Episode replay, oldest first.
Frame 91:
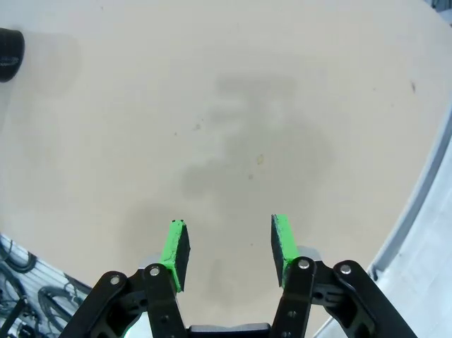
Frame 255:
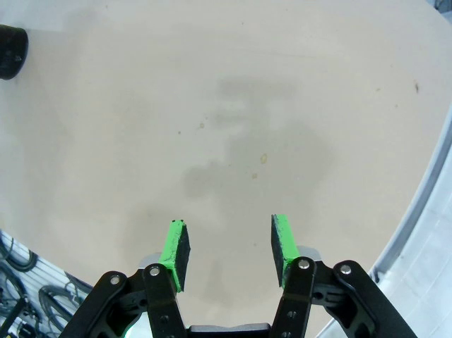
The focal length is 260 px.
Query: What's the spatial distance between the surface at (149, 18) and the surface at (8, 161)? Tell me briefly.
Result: Straight line: 29.6 cm.
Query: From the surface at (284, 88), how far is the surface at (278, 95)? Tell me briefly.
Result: Roughly 1.1 cm.
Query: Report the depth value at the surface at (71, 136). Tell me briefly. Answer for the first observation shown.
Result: Roughly 28.0 cm.
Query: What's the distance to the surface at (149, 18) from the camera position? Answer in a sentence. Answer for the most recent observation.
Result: The depth is 24.5 cm.
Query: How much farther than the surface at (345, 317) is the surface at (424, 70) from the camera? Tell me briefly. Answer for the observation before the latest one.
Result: Something like 16.1 cm.
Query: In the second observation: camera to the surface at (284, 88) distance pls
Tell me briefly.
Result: Maybe 26.6 cm.
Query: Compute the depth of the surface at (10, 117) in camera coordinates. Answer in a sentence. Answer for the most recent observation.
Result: The depth is 27.2 cm.
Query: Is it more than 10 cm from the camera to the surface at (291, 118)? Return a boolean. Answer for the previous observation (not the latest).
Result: true
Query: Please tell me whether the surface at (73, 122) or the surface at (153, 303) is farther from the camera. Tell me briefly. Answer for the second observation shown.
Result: the surface at (73, 122)
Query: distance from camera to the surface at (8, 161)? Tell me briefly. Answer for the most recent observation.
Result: Approximately 28.9 cm.
